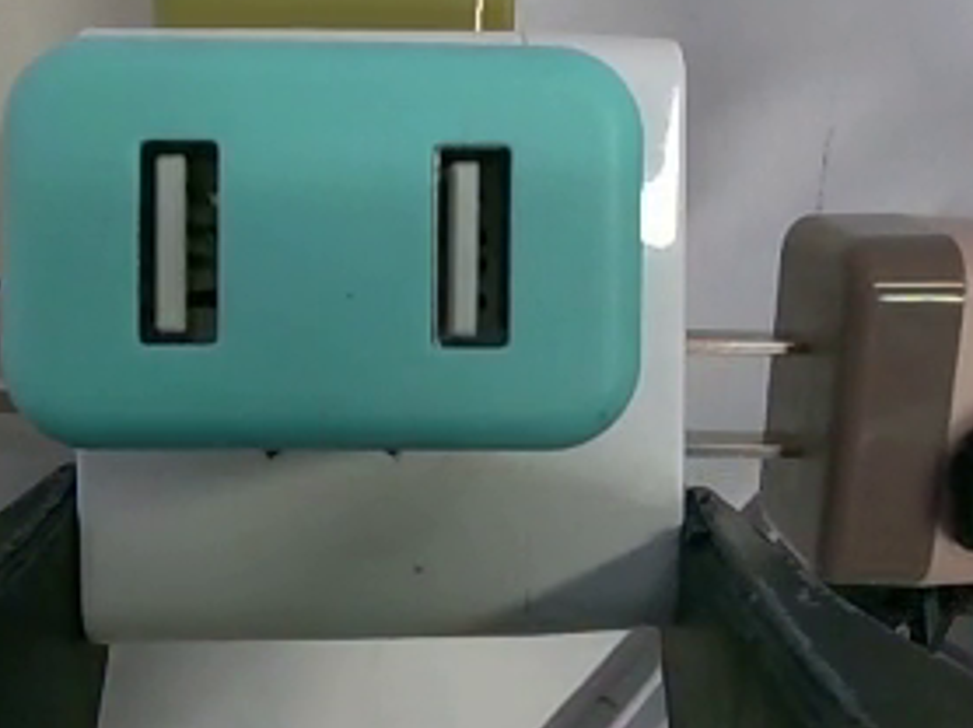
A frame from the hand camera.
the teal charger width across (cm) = 3
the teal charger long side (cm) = 5
